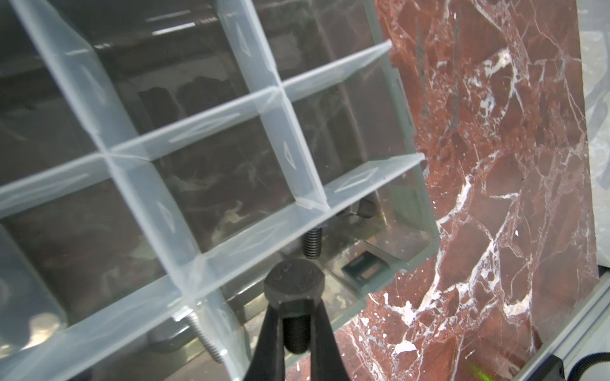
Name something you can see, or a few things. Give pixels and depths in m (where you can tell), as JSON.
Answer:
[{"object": "dark grey organizer case", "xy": [426, 227]}, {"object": "containers", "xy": [211, 158], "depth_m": 0.142}, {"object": "silver screw", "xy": [205, 342]}, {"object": "black hex-head screw", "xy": [294, 283], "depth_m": 0.082}]

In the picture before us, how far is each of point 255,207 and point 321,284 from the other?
85mm

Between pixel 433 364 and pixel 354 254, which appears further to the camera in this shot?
pixel 433 364

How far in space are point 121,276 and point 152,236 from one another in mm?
73

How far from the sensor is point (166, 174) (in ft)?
0.437

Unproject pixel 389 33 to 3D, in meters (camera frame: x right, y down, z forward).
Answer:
(0.075, -0.127, 0.187)

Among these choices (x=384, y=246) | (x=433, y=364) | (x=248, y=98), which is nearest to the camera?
(x=248, y=98)

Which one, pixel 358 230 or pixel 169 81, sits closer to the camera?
pixel 169 81

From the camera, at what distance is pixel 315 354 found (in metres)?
0.065

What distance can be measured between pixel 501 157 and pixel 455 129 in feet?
0.274

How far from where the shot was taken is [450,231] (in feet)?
0.751

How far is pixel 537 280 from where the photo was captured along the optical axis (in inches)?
11.58

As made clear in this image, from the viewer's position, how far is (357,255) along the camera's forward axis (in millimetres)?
171

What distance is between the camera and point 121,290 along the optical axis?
5.06 inches

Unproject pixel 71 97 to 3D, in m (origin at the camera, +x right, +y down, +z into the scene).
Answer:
(-0.081, -0.030, 0.074)

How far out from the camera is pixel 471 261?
0.243m

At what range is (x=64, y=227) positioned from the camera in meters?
0.118
